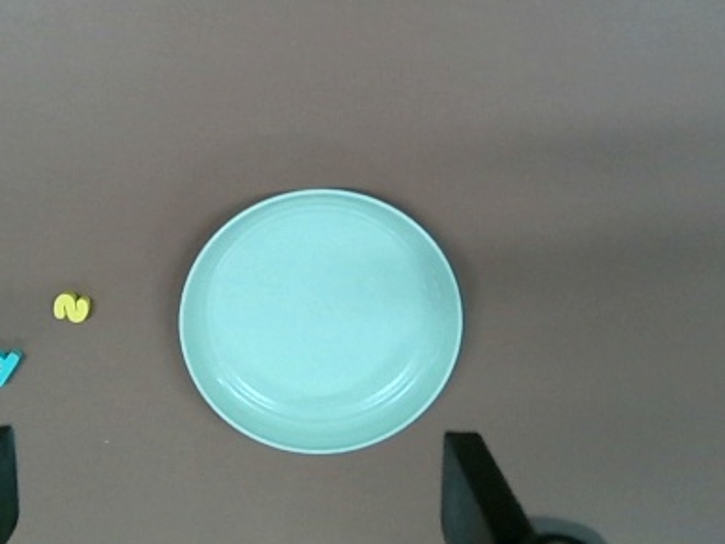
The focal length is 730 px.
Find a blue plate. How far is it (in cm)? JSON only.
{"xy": [323, 302], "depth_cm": 52.5}
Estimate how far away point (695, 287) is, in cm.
52.2
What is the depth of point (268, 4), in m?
0.484
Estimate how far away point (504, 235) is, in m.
0.516
